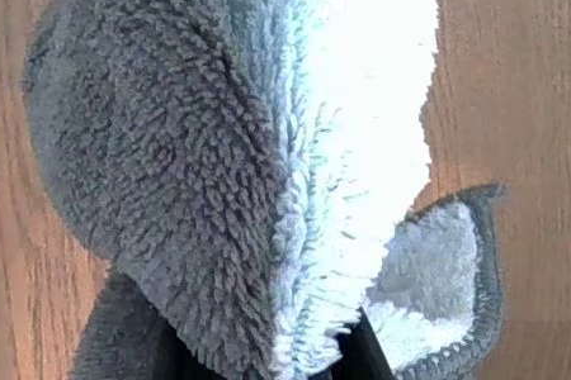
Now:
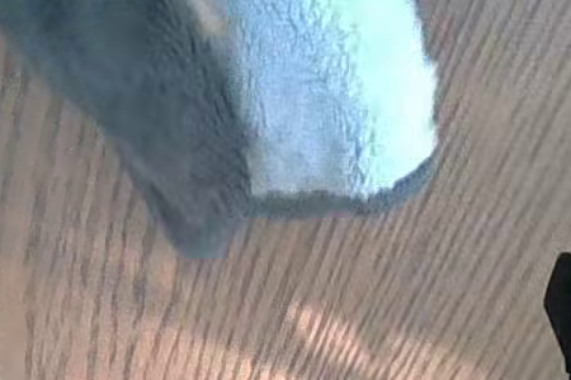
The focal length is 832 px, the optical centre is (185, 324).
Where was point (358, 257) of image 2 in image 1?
hidden
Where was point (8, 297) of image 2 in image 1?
[23, 118]
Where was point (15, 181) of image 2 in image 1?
[11, 36]
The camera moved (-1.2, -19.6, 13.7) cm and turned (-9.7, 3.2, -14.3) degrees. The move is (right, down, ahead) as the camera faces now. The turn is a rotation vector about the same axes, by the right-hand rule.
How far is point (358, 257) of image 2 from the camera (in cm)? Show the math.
Same point in image 1: hidden, so can't triangulate
Estimated depth ≈ 26.5 cm
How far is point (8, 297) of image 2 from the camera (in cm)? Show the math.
Same point in image 1: (23, 118)
Lens distortion: small
With the camera's turn undone = (23, 118) rotated by (9.7, -3.2, 14.3) degrees = (41, -85)
Parallax in y = -85 − 297 = -382 px
Pixels from centre = -85 − 324 = -409 px
Depth = (focal length × move down − pixels from centre × move ahead) ÷ parallax = (832 × (-19.6) − (-409) × 13.7) ÷ (-382) = (-16307.2 − (-5603.3)) ÷ (-382) = -10703.9 ÷ (-382) = 28.0 cm
